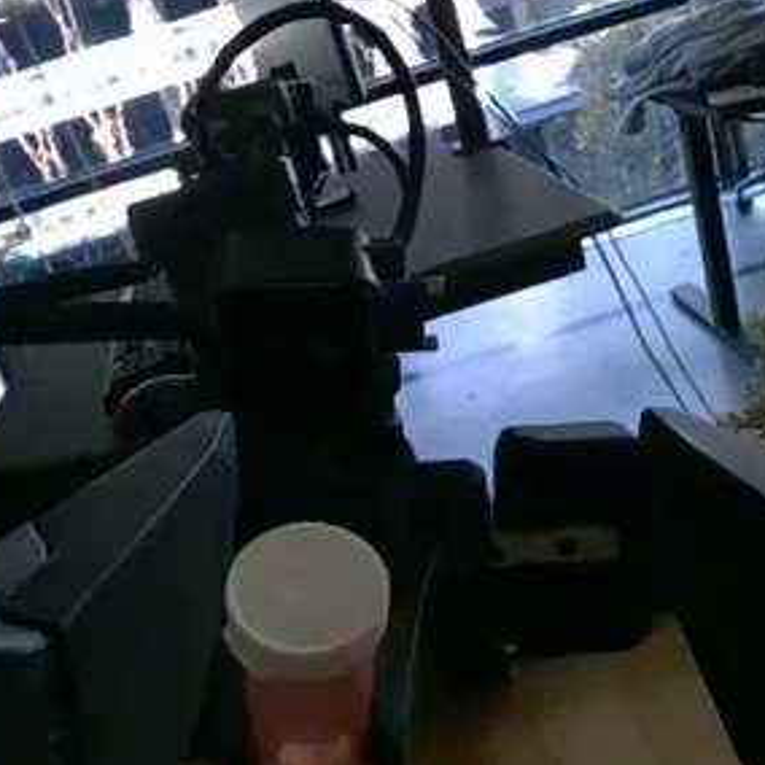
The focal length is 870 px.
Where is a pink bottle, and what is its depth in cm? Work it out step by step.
Pixel: (305, 588)
Endpoints: (230, 650), (375, 650)
Size in pixels = 375 - 230 = 145 px
True size ≈ 2.3 cm
Depth = focal length × true size / size in pixels = 870 × 2.3 / 145 = 13.8 cm
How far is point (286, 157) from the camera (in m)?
0.30
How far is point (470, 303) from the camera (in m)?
0.90
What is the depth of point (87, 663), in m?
0.06
